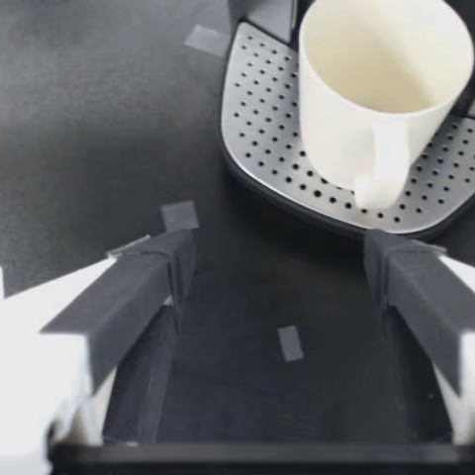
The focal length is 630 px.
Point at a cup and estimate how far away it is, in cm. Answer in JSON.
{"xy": [386, 64], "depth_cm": 34.7}
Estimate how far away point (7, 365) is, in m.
0.064
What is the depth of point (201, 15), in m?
0.444
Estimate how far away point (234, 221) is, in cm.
37.9
